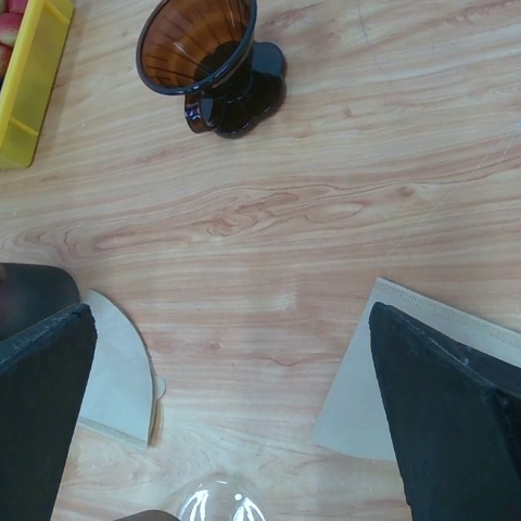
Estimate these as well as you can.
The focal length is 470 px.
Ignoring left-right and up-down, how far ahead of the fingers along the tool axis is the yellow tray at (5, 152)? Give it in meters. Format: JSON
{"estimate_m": 0.324}

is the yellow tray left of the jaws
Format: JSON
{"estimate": true}

